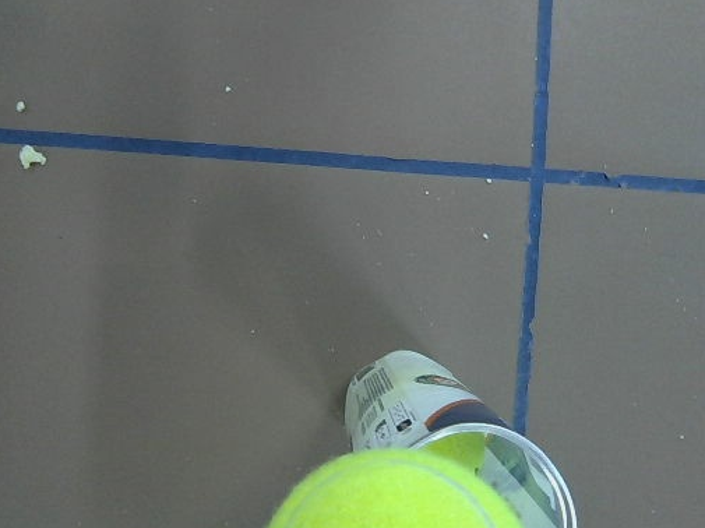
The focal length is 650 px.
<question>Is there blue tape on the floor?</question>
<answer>Yes, there is.</answer>
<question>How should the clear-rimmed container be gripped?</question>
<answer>Gently, around its sides</answer>
<question>How far back is pixel (x=274, y=428) relative to the held ball at (x=395, y=527), as seen by the camera? Roughly is fine.</question>
<answer>29 centimetres</answer>
<question>what depth is pixel (x=560, y=129) at
Roughly is fine.</question>
<answer>44 centimetres</answer>
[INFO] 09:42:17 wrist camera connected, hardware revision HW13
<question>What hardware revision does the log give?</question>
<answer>HW13</answer>
<question>Work out how far pixel (x=177, y=478) is from the camera's viewpoint. Roughly is fine.</question>
<answer>43 centimetres</answer>
<question>Pixel (x=440, y=21) is how far from the camera? Roughly is fine.</question>
<answer>43 centimetres</answer>
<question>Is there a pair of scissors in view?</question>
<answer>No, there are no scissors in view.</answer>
